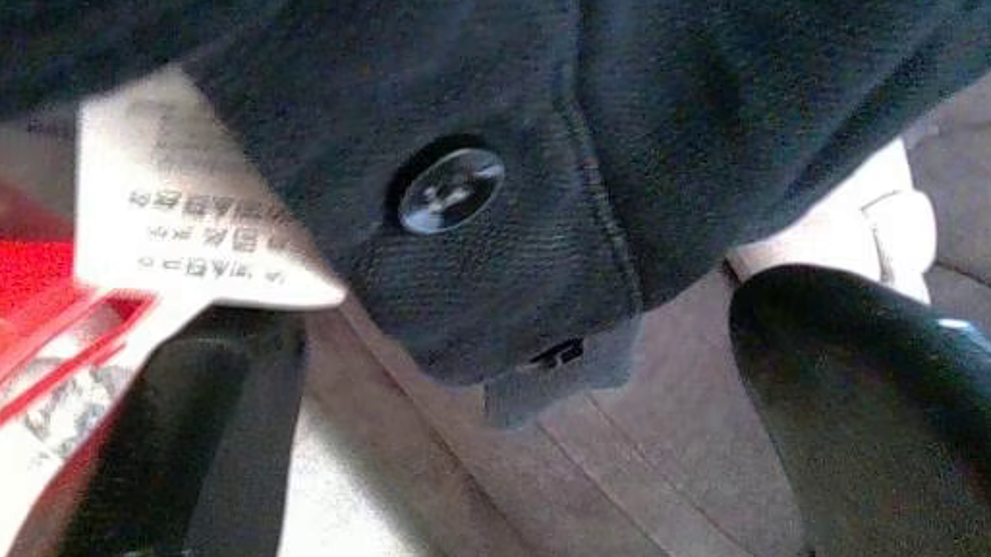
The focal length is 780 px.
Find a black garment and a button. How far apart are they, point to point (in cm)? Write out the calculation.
Black garment: at (679, 43), depth ≈ 7.7 cm
Button: at (451, 192), depth ≈ 7.8 cm
Gap in the image plane ≈ 2.7 cm
Depth gap = 7.8 − 7.7 = 0.1 cm
Distance = √(gap in the image plane² + depth gap²) = √(2.7² + 0.1²) = 2.7 cm
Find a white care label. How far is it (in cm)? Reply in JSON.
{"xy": [180, 223], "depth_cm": 8.0}
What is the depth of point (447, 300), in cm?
8.5
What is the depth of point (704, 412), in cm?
54.2
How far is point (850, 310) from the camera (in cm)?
8.2
